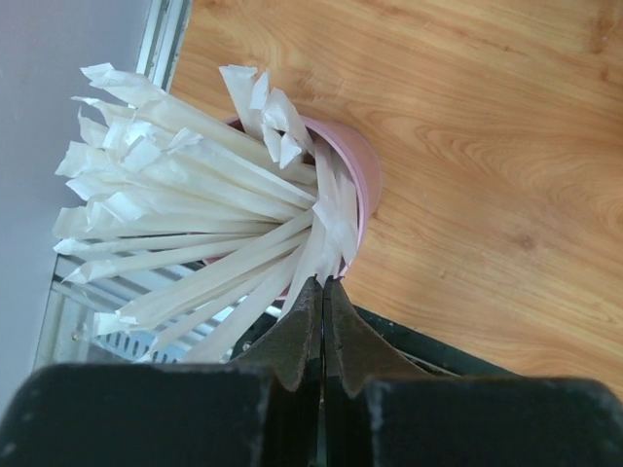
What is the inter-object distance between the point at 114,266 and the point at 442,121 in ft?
0.897

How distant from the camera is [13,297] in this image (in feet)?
1.383

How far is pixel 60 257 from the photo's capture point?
45.8 centimetres

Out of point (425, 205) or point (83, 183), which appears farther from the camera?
point (425, 205)

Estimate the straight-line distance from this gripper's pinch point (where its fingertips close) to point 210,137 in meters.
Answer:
0.082

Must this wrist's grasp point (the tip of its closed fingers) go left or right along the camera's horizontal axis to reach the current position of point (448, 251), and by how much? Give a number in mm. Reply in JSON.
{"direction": "right", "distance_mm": 117}

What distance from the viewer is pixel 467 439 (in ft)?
0.099

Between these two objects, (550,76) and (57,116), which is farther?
(57,116)

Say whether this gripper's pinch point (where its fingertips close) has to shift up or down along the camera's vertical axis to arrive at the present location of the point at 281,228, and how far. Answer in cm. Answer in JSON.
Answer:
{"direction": "up", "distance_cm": 2.2}

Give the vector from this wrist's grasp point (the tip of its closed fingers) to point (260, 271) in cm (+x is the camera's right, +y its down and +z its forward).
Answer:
(-3.2, 0.2, 8.3)

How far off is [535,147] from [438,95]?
90mm

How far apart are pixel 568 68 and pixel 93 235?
34.8 cm

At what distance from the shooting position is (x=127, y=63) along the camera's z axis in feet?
1.402

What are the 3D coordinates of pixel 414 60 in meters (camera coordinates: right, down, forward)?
(0.084, -0.141, 0.342)

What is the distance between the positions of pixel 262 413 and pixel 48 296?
523 mm

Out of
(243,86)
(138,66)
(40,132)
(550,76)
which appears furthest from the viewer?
(138,66)

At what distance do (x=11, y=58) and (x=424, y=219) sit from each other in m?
0.344

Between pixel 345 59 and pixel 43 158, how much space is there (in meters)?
0.280

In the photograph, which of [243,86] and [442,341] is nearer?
[243,86]

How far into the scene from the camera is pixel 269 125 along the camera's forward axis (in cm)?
16.2

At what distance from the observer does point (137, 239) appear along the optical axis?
0.637 feet

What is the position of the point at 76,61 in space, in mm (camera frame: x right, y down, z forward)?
(-203, -149, 371)

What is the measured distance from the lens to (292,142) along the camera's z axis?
0.167 meters

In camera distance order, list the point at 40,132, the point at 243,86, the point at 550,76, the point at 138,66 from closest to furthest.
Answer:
1. the point at 243,86
2. the point at 550,76
3. the point at 40,132
4. the point at 138,66

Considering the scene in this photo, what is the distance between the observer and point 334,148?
0.748 feet

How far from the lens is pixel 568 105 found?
324 mm

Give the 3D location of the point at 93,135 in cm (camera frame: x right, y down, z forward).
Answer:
(-8.5, -3.8, 16.7)
